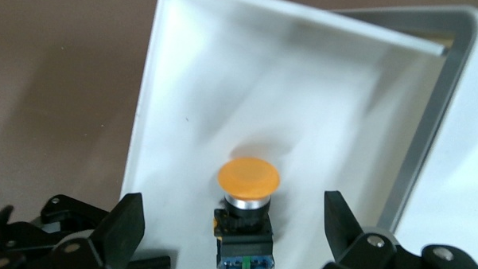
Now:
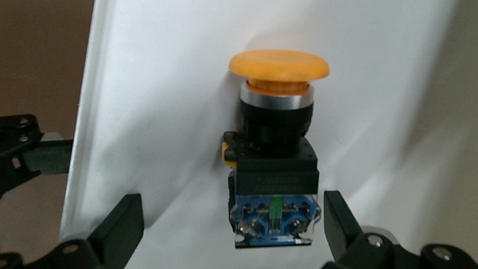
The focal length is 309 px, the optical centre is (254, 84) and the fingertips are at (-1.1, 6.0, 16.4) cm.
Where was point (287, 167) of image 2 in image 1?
[253, 240]
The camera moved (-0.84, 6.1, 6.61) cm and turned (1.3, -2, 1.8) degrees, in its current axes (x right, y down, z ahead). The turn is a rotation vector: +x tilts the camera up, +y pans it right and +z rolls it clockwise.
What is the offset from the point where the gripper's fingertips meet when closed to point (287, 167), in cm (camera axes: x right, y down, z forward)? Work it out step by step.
Match in image 1: (253, 240)
Lens distortion: small
Corrected for the turn = (253, 240) rotated by (-1.3, 2, -1.8) degrees = (269, 249)
Disparity in y = 249 − 167 = 82 px
Pixels from centre = 249 − 84 = 165 px
Depth = (focal length × move down − pixels from centre × move ahead) ÷ disparity = (309 × 6.1 − 165 × 6.61) ÷ 82 = (1884.9 − 1090.65) ÷ 82 = 794.25 ÷ 82 = 9.7 cm
Right of the camera = (x − centre x) × depth ÷ focal length = (287 − 254) × 9.7 ÷ 309 = 1.0 cm
Down from the camera = (y − centre y) × depth ÷ focal length = (167 − 84) × 9.7 ÷ 309 = 2.6 cm
From the fingertips = (right, down, depth) − fingertips = (1.0, 2.6, 9.7) − (-1.1, 6.0, 16.4) = (2.1, -3.4, -6.7) cm
Between the fingers? no
